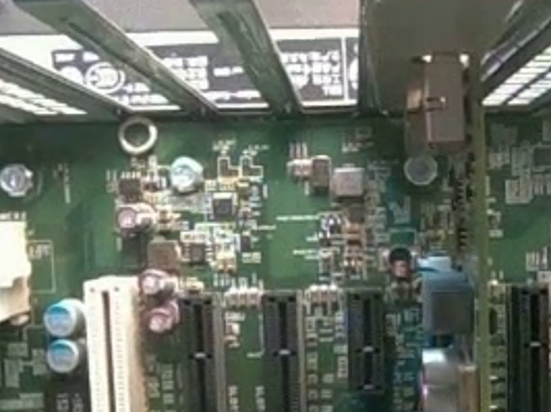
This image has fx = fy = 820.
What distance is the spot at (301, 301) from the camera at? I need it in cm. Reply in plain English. Roughly 20.5cm.
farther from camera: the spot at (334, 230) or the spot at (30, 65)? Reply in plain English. I'd go with the spot at (334, 230).
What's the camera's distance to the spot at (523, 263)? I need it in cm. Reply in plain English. I'd estimate 20.0cm.
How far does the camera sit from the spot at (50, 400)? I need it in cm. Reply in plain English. Maybe 21.0cm.
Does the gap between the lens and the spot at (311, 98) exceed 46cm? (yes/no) no
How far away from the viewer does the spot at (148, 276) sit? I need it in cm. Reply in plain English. The spot at (148, 276) sits about 20.2cm away.
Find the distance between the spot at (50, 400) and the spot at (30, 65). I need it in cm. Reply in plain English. Roughly 9.8cm in a straight line.
